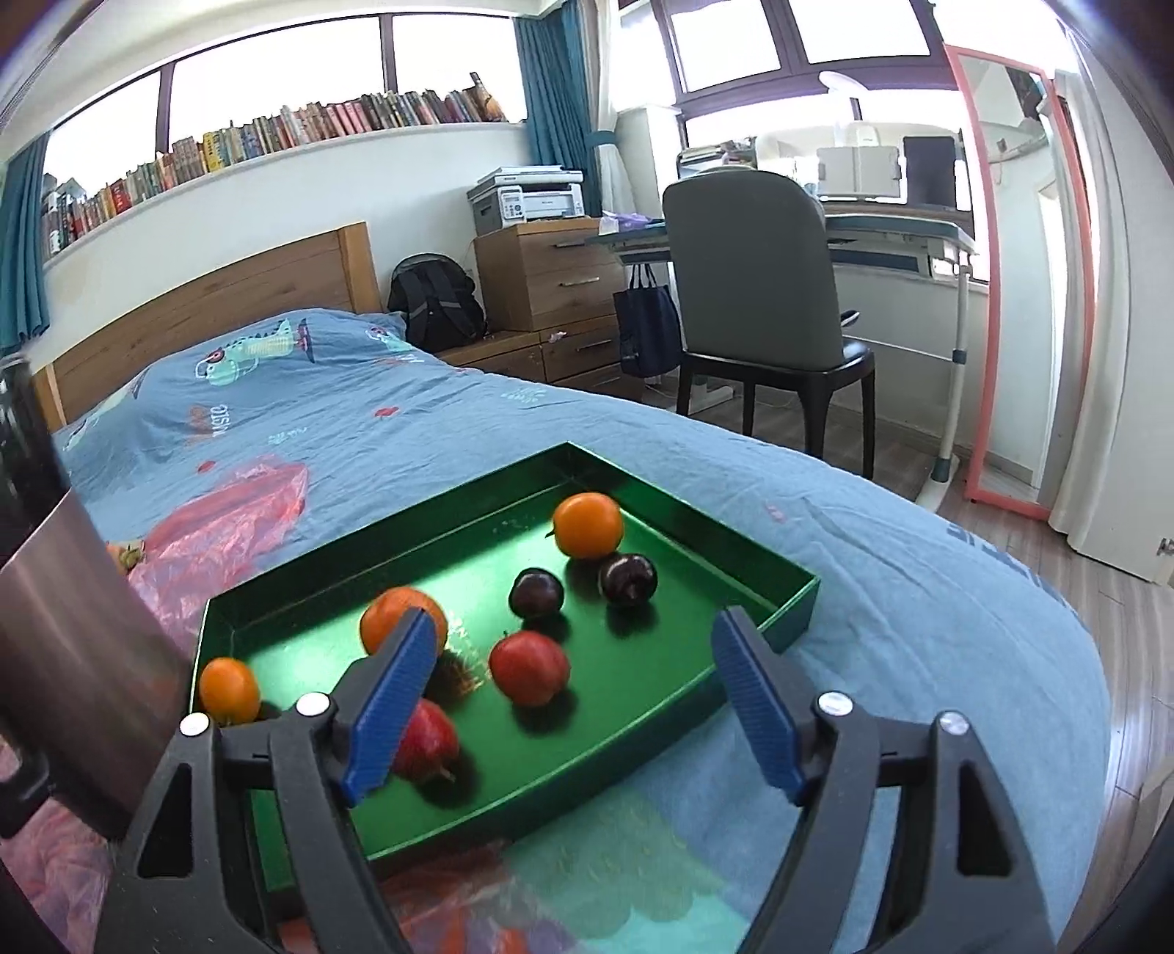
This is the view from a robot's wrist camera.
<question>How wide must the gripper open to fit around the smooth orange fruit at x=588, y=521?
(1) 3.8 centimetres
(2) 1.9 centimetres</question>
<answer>1</answer>
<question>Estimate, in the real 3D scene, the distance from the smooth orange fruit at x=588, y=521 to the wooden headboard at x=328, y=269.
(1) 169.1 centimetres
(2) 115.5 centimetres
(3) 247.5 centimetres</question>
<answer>1</answer>
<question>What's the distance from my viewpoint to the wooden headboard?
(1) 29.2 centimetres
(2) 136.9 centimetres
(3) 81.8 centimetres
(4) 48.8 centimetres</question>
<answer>2</answer>
